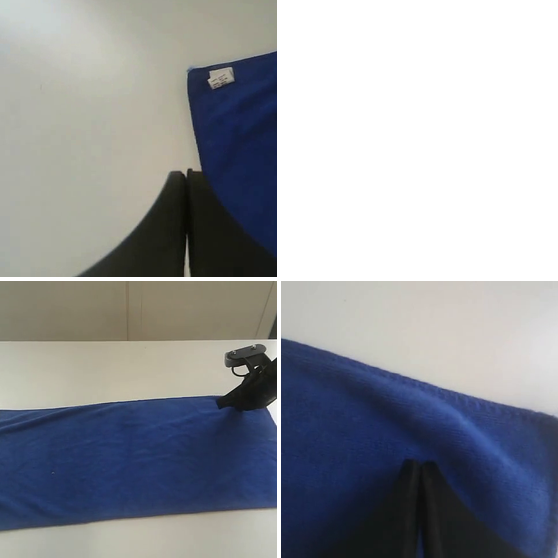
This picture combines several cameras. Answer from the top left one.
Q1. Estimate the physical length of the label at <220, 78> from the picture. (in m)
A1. approx. 0.029 m

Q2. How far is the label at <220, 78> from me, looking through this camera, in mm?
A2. approx. 335 mm

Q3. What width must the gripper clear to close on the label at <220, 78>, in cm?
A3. approx. 1.9 cm

